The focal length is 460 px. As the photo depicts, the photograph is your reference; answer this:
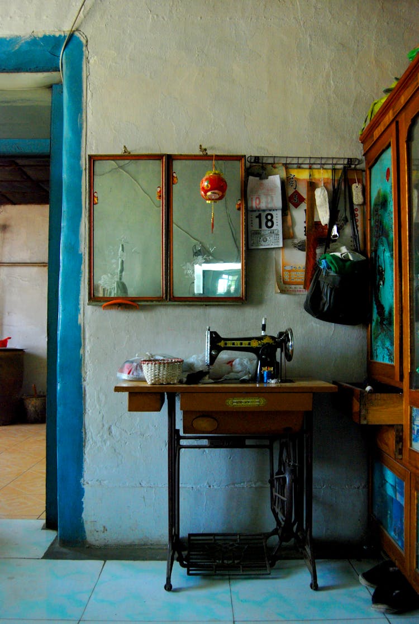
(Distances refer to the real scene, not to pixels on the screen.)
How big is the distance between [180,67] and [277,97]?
600mm

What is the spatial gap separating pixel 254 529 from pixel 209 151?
86.3 inches

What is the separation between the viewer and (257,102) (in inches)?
106

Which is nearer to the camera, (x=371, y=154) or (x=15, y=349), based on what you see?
(x=371, y=154)

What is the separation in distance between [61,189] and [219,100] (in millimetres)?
1105

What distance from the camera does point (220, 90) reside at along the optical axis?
8.82 ft

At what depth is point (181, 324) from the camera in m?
2.65

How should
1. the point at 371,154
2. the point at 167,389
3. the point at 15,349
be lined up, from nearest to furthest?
the point at 167,389 → the point at 371,154 → the point at 15,349

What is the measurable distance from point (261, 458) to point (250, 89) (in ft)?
7.07

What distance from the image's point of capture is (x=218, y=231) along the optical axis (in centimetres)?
264

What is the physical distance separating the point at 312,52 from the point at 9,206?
5.64 meters

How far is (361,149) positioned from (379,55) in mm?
563

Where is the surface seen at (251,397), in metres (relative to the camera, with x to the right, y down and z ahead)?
(0.19, 0.39, 2.10)

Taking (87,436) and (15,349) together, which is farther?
(15,349)

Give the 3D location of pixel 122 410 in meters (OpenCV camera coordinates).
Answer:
(-0.50, 0.57, 2.63)

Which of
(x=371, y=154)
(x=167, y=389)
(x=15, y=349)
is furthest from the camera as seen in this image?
(x=15, y=349)

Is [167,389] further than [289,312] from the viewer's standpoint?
No

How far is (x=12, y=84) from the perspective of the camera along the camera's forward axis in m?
2.91

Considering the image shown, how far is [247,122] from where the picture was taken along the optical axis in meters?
2.69

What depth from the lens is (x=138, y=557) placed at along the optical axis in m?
2.46

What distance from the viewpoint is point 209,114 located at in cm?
269

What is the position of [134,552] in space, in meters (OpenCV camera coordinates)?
(-0.41, 1.32, 2.51)

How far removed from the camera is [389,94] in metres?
2.24
